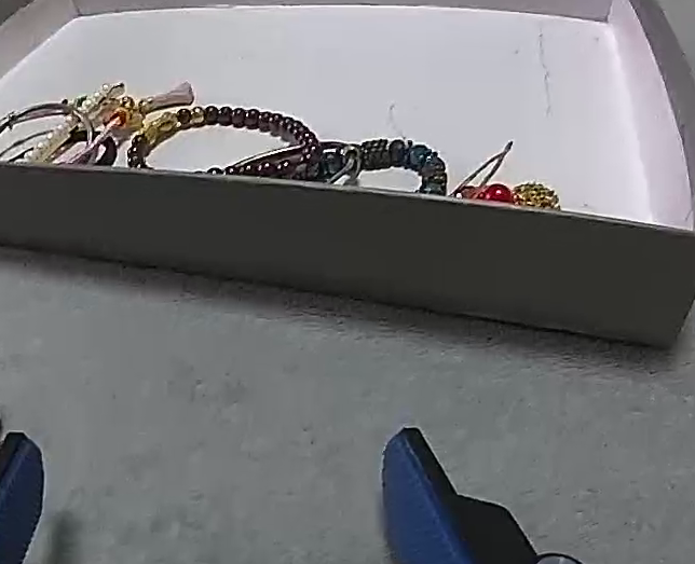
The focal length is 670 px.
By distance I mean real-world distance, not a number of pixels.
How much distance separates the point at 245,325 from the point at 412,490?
74 millimetres

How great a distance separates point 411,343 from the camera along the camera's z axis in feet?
0.522

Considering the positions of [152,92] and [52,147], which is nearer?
[52,147]

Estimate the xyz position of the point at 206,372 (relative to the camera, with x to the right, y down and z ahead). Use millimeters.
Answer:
(-33, 22, 155)

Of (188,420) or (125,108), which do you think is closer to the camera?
(188,420)

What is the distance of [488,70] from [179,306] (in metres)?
0.153

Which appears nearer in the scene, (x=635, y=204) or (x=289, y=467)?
(x=289, y=467)

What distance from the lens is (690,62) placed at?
0.855ft

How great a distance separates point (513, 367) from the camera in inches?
5.99

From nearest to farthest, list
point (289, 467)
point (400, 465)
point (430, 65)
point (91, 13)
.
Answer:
point (400, 465), point (289, 467), point (430, 65), point (91, 13)

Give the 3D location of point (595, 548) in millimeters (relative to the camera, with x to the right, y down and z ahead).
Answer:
(52, 52, 119)

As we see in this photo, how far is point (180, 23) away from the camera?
30.4 cm

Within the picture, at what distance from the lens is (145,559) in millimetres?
120

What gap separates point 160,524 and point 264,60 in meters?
0.199

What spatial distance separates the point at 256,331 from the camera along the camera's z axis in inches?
6.45

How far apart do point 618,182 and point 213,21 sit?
20.7cm

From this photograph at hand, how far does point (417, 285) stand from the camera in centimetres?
15.8

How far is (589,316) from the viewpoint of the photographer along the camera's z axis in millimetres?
151

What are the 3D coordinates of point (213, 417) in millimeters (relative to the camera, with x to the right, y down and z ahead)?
(-30, 31, 146)

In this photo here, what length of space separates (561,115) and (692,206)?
0.266 feet

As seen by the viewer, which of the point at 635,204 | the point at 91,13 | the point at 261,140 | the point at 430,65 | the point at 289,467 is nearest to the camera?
the point at 289,467

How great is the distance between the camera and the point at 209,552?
122mm

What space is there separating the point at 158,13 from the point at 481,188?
8.58 inches
